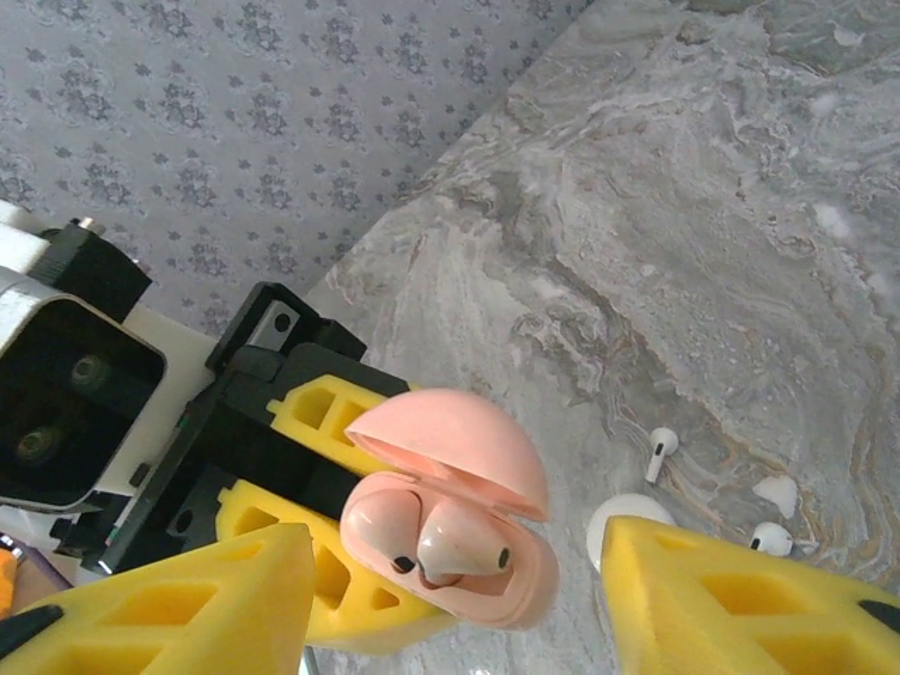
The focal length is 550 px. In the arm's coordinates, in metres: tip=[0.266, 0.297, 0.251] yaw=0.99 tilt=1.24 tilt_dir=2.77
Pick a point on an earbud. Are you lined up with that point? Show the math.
Earbud: at (460, 544)
Where the gripper would land if lowered vertically: (480, 559)
Gap right in the image ≈ -0.003 m
Gap up in the image ≈ 0.003 m
Image right, in the arm's axes = (cos(yaw), sin(yaw)) = (cos(0.99), sin(0.99)) = (0.549, 0.836)
Image up, in the arm's axes = (-sin(yaw), cos(yaw)) = (-0.836, 0.549)
Move = gap right * image right + gap up * image up = -0.003 * (0.549, 0.836) + 0.003 * (-0.836, 0.549) = (-0.004, -0.001) m
Goal = tip + move = (0.266, 0.297) + (-0.004, -0.001) = (0.262, 0.296) m
Distance to move = sqrt((-0.004)^2 + (-0.001)^2) = 0.004 m
Lined up (within 0.02 m)? 0.004 < 0.02, so yes
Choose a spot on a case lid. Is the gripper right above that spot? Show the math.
Case lid: at (447, 436)
Where the gripper would land if lowered vertically: (480, 559)
Gap right in the image ≈ 0.001 m
Gap up in the image ≈ 0.019 m
Image right, in the arm's axes = (cos(yaw), sin(yaw)) = (cos(0.99), sin(0.99)) = (0.549, 0.836)
Image up, in the arm's axes = (-sin(yaw), cos(yaw)) = (-0.836, 0.549)
Move = gap right * image right + gap up * image up = 0.001 * (0.549, 0.836) + 0.019 * (-0.836, 0.549) = (-0.015, 0.011) m
Goal = tip + move = (0.266, 0.297) + (-0.015, 0.011) = (0.251, 0.308) m
Distance to move = sqrt((-0.015)^2 + 0.011^2) = 0.019 m
Lined up (within 0.02 m)? 0.019 < 0.02, so yes
